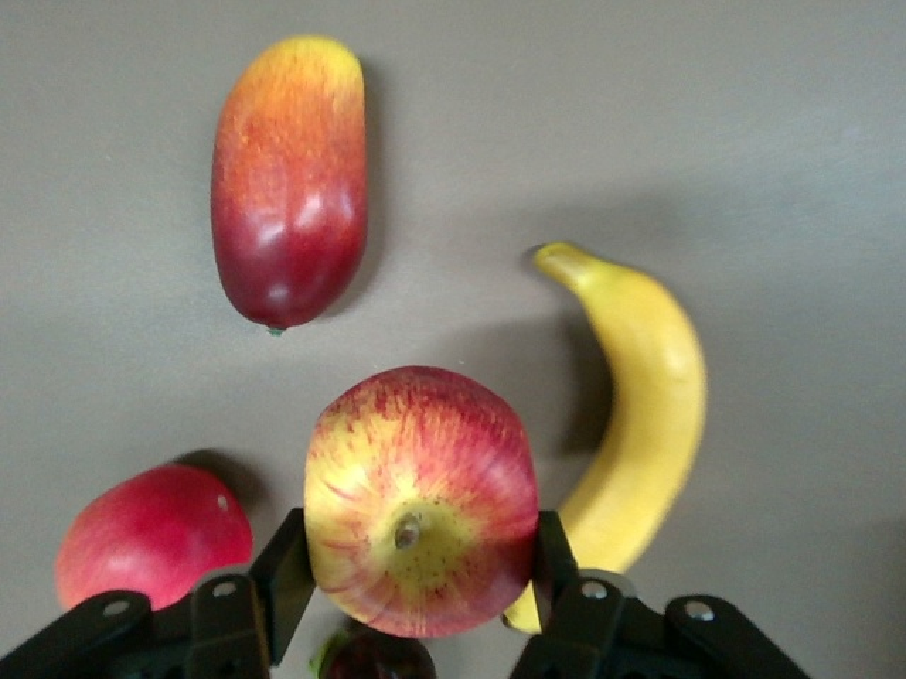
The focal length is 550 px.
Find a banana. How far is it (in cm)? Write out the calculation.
Position in the image: (612, 515)
Edges: (614, 263), (642, 550)
Apparent size = √((642 − 614)² + (550 − 263)²) = 288 px
Real size ≈ 13.3 cm
Depth = focal length × real size / apparent size = 550 × 13.3 / 288 = 25.4 cm
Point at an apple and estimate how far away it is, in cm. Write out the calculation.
Position in the image: (422, 487)
Edges: (421, 367), (421, 637)
Apparent size = 637 − 367 = 270 px
Real size ≈ 7.2 cm
Depth = focal length × real size / apparent size = 550 × 7.2 / 270 = 14.7 cm
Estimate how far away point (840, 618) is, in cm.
29.2
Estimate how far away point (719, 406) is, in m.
0.276
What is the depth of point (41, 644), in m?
0.095
